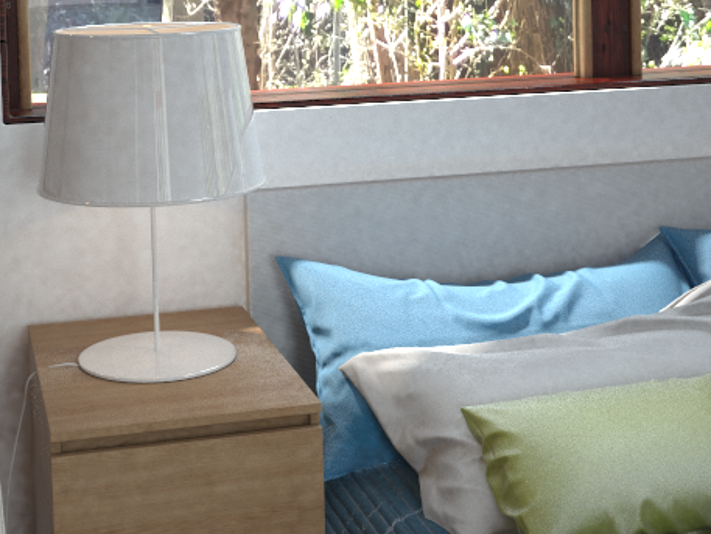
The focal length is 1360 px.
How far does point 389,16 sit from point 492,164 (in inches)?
15.2

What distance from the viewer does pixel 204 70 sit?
223 cm

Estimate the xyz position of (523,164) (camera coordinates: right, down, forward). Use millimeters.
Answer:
(360, -221, 2947)

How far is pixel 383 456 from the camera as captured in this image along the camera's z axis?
2552mm

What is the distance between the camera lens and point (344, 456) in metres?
2.52

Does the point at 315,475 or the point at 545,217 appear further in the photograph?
the point at 545,217

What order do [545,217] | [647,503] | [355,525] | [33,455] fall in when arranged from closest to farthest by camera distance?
[647,503], [355,525], [33,455], [545,217]

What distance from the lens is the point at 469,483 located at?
2299mm

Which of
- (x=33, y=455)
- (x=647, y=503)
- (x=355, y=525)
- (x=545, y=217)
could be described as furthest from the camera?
(x=545, y=217)

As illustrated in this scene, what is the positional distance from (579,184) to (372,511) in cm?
90

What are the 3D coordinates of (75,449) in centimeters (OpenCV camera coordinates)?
(-43, 27, 216)

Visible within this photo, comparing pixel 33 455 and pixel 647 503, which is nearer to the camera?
pixel 647 503

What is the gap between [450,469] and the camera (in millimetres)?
2342

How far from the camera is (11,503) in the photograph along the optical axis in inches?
110

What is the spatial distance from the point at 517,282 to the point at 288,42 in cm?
69

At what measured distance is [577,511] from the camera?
2.15 metres

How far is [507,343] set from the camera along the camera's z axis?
251 centimetres

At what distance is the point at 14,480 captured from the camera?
2777 mm

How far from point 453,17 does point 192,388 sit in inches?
43.6

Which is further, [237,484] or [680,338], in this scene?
[680,338]

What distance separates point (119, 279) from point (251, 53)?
0.55 meters

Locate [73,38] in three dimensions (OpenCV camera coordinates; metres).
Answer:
(-0.47, -0.38, 2.22)

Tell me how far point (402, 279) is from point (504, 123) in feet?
1.39
